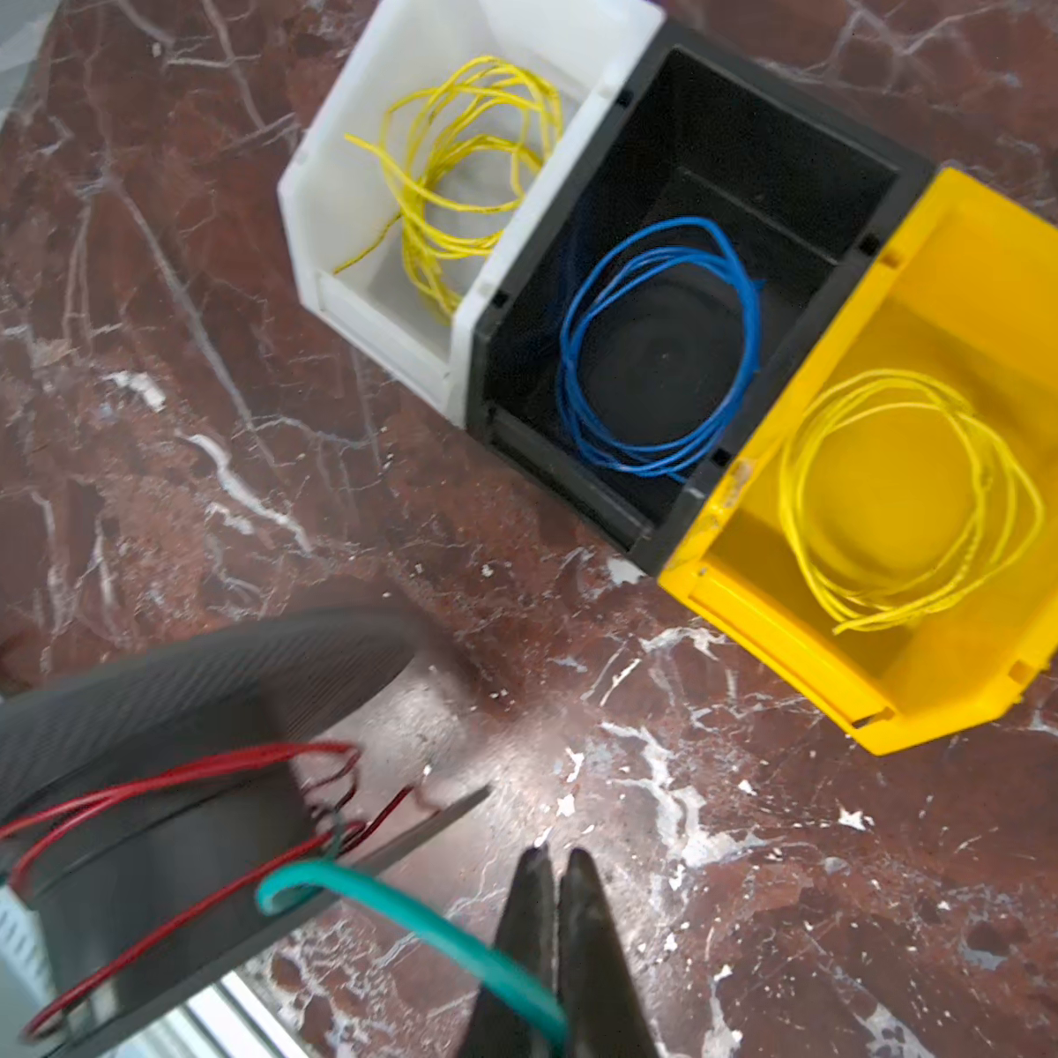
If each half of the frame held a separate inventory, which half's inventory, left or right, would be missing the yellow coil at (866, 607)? Left
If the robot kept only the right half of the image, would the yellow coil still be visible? Yes
